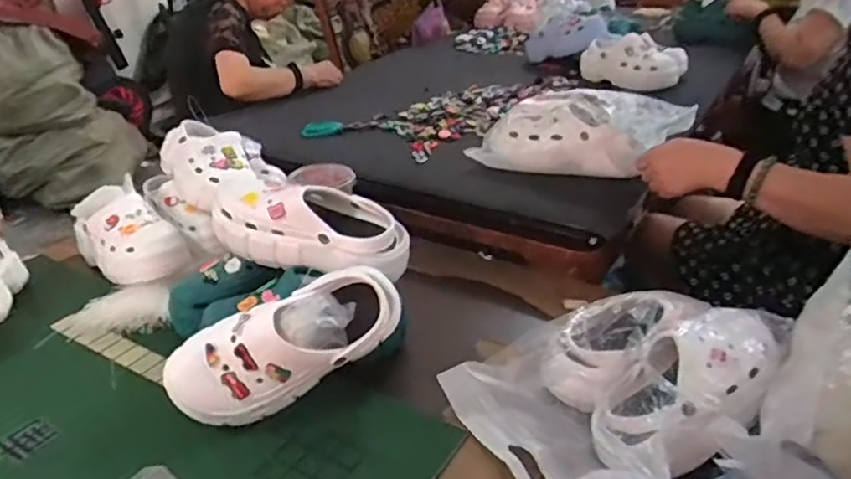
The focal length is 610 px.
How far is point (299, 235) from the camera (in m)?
0.78
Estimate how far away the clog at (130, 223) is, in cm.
103.8
